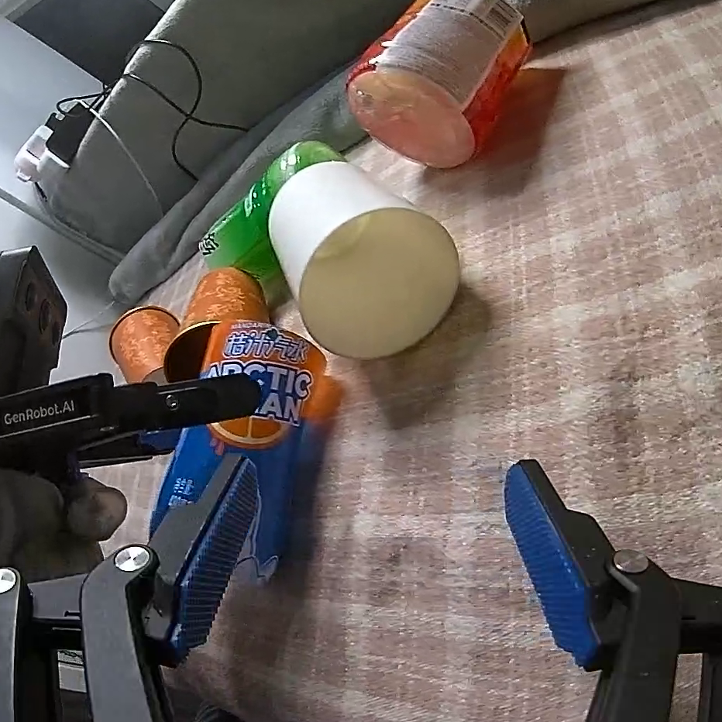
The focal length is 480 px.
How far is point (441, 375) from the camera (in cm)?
20.6
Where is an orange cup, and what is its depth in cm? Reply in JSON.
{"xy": [225, 293], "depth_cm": 29.1}
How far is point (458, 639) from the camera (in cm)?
14.3
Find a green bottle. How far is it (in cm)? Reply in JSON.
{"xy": [238, 240], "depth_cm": 31.3}
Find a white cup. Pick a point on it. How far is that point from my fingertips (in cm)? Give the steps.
Where the fingertips would meet: pixel (380, 476), depth ≈ 12.9 cm
White cup: pixel (371, 268), depth ≈ 19.3 cm
Forward = object depth − fingertip depth = 19.3 − 12.9 = 6.4 cm
Right of the fingertips ≈ -0.3 cm
Down from the fingertips ≈ -6.8 cm
Straight-line distance = √(forward² + right² + down²) = √(6.4² + (-0.3)² + (-6.8)²) = 9.3 cm
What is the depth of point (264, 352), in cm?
22.0
